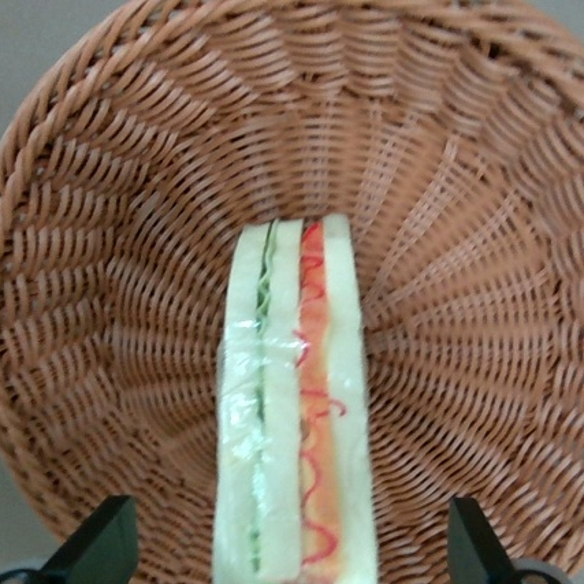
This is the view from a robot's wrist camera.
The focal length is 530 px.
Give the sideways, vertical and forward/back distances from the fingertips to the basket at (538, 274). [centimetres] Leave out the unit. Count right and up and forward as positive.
10.5, 6.6, 8.9
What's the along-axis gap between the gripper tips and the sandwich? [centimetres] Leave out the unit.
1.5
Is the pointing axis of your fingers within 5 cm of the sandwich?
yep
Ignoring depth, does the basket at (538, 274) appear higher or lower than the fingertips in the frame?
higher
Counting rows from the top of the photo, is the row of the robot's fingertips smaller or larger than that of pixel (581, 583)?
smaller
